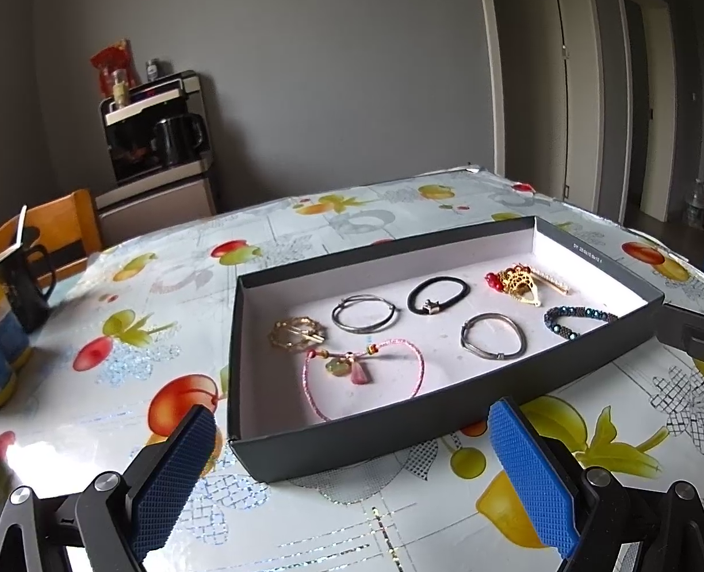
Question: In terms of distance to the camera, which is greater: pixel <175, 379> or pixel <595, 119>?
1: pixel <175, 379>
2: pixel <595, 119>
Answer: 2

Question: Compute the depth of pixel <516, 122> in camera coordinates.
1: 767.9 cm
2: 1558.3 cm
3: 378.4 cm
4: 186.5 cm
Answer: 4

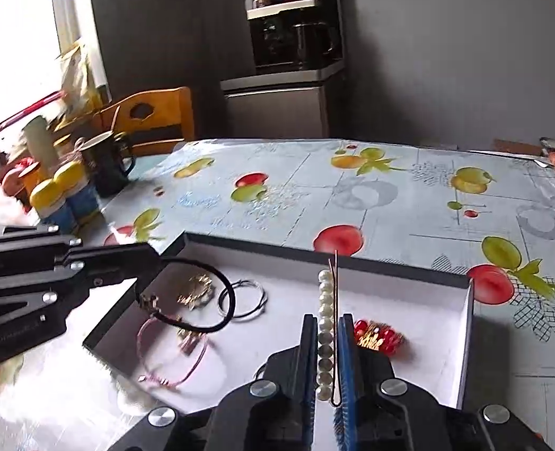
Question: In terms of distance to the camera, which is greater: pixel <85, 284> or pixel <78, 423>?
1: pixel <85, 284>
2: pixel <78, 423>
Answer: 2

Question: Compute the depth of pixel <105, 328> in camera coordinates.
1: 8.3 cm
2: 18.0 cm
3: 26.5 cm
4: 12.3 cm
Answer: 3

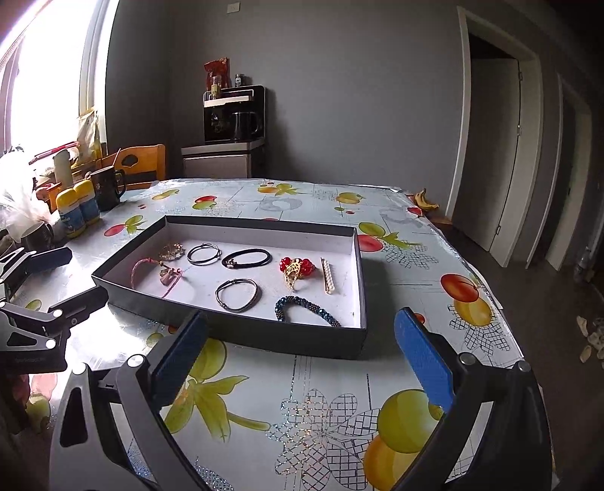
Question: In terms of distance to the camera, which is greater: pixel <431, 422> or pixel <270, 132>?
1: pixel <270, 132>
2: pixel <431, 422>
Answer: 1

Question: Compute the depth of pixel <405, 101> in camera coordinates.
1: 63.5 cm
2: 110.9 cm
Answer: 2

